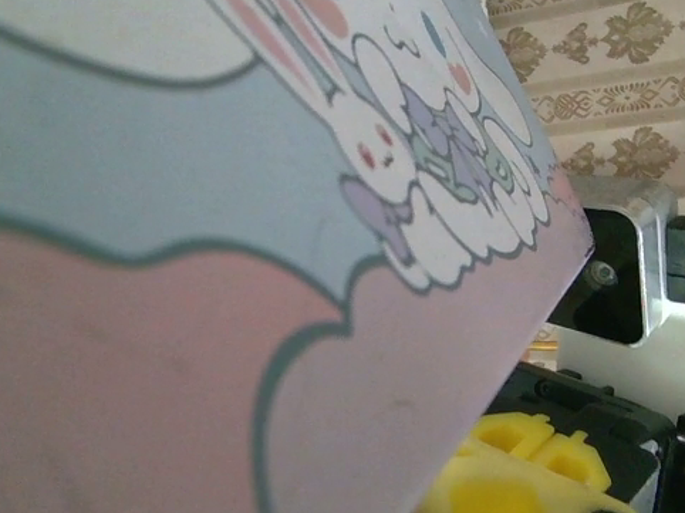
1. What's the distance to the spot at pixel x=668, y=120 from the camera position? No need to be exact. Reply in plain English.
I'd estimate 61 cm.
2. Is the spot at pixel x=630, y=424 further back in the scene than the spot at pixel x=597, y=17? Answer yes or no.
No
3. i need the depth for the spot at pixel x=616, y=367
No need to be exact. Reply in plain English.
Around 17 cm.
